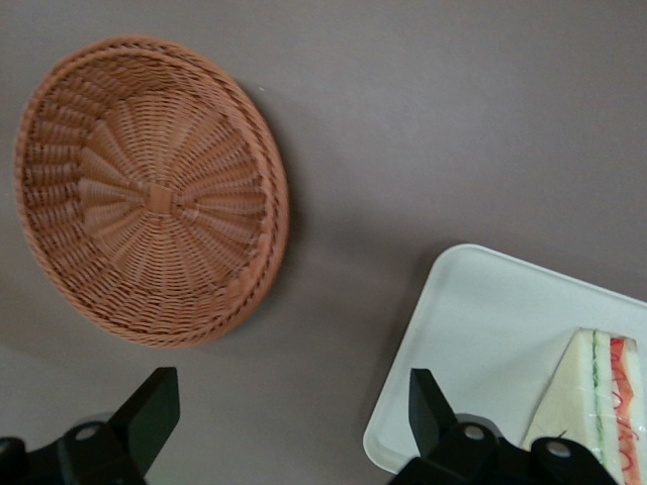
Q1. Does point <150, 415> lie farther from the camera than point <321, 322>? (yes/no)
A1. No

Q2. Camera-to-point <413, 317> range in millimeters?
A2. Approx. 386 mm

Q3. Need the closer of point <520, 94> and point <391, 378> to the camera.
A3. Point <520, 94>

